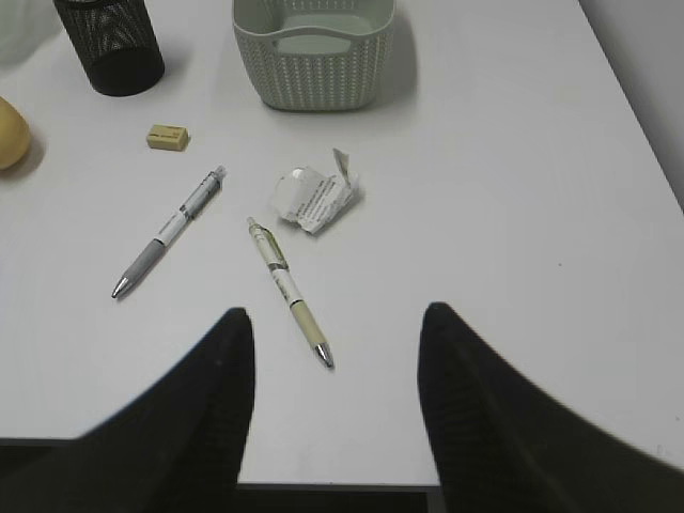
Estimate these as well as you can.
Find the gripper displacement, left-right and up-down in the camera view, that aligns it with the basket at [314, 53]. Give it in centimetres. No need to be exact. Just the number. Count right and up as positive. [-1, 3]
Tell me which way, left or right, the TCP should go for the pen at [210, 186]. left
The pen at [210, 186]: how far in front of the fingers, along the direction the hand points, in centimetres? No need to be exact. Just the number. 33
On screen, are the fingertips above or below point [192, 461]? above
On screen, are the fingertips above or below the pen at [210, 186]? below
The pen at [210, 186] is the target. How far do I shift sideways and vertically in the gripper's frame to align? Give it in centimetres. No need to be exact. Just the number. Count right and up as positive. [-11, -7]
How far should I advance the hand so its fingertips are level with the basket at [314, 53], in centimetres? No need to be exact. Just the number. 39
